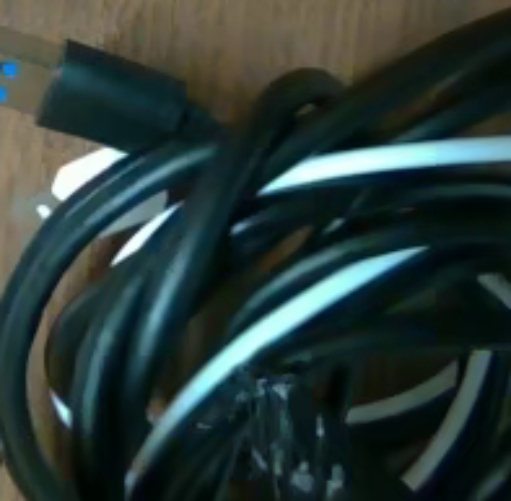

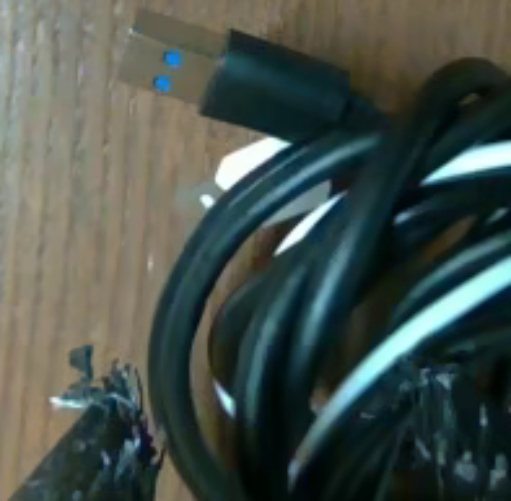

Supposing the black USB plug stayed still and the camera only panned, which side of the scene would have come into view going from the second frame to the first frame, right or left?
right
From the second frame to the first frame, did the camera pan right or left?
right
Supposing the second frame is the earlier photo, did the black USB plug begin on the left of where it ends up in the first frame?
no
